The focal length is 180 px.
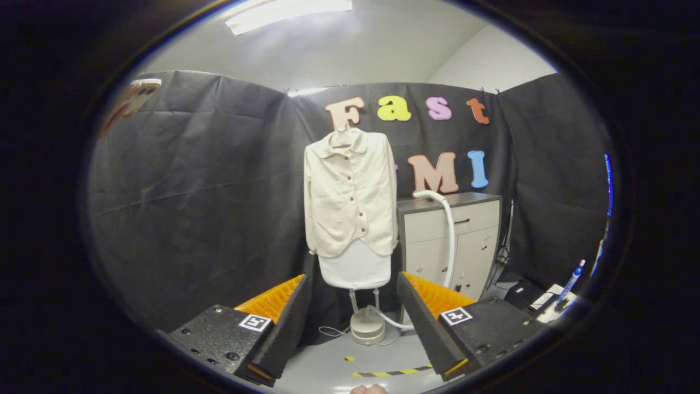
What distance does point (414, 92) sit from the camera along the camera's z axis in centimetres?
98.8

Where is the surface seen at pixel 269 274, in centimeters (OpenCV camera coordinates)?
(-40.8, 38.5, 73.0)

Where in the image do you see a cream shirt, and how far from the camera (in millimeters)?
(350, 194), 763 millimeters

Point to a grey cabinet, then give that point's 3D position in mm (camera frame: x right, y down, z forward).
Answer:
(465, 241), at (513, 196, 703)

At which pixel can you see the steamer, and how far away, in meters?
(367, 324), 0.893 meters

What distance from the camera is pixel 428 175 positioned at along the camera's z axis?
1.07 metres

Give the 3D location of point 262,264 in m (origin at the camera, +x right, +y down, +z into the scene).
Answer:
(-0.429, 0.321, 0.712)

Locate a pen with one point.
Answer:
[570,282]

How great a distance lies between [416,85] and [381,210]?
111.4 centimetres

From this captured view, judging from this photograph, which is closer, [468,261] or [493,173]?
[468,261]

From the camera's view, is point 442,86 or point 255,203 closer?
point 255,203

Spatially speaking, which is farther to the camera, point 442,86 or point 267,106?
point 442,86

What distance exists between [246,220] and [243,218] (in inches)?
0.69

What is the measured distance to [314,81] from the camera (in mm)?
1075

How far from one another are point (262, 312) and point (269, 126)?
1022 mm

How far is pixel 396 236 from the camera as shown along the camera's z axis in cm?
74.9

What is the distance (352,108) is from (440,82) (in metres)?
0.87

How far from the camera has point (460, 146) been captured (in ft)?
3.35

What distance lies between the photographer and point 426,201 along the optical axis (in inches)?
34.32

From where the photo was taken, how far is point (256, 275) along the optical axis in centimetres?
66.5

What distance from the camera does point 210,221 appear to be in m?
0.52
